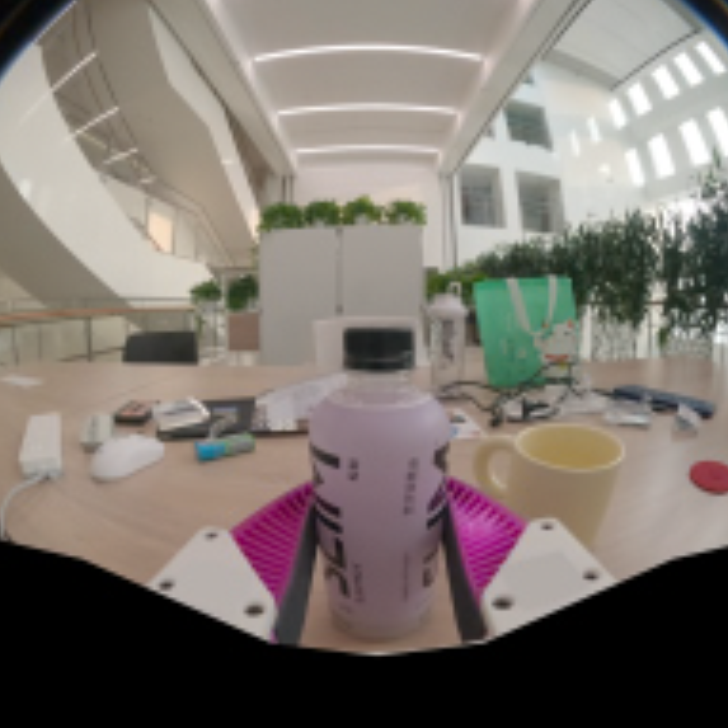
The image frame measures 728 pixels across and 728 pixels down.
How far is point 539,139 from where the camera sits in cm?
514.3

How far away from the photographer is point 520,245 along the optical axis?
4.085 m

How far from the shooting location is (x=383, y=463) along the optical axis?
4.02 inches

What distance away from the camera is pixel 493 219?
263.42 inches

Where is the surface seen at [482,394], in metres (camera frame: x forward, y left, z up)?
(0.696, -0.257, -0.068)

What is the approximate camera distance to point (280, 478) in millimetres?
347

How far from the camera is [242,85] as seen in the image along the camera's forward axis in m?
3.929

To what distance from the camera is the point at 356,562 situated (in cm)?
11.1

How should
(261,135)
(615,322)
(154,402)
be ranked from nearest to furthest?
(154,402), (615,322), (261,135)

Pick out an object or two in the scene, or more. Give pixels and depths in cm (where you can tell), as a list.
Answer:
- pale yellow cup [554,466]
- green container [516,333]: 72.1 cm
- red disc [714,478]
- white mouse [131,459]: 32.6 cm
- white plastic bottle [379,493]: 10.4 cm
- white box [40,447]

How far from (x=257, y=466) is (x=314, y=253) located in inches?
117.55

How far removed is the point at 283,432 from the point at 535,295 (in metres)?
0.619

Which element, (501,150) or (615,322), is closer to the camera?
(615,322)

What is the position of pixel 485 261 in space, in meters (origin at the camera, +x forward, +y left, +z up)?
(4.990, -1.977, 1.672)

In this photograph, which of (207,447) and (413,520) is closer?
(413,520)

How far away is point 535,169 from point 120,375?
25.331 ft

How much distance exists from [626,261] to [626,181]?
3536 mm

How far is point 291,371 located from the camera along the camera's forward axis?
1053mm
